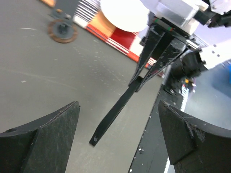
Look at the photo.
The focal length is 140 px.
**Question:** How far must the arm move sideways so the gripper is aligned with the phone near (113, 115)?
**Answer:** 0.6 cm to the left

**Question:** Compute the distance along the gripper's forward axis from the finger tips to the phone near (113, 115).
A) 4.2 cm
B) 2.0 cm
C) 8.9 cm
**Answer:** B)

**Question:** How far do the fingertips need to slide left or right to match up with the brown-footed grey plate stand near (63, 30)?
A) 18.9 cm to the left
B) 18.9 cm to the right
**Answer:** A)

